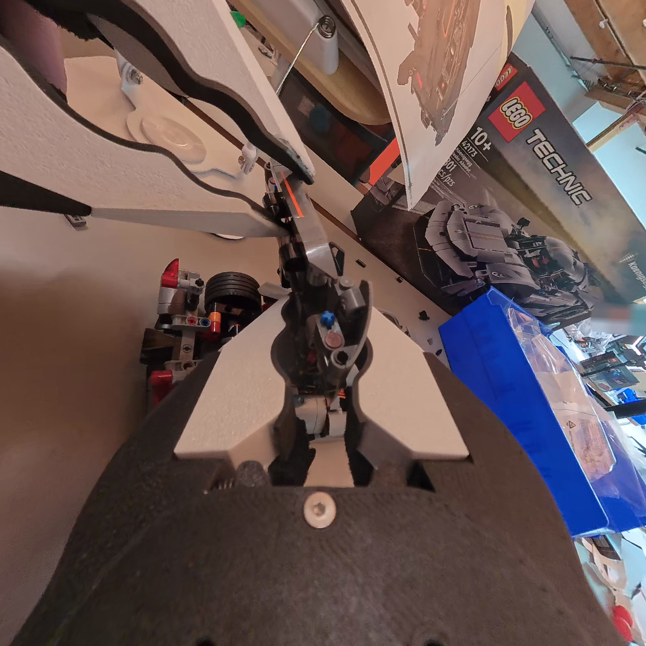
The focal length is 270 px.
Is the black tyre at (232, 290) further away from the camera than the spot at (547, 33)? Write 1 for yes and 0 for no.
0
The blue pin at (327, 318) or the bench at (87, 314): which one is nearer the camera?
blue pin
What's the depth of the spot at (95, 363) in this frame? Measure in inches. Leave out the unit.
6.5
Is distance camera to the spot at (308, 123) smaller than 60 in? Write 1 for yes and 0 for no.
1
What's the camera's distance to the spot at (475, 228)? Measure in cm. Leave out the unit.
39.6
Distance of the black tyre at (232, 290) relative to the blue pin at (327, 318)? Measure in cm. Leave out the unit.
12.3
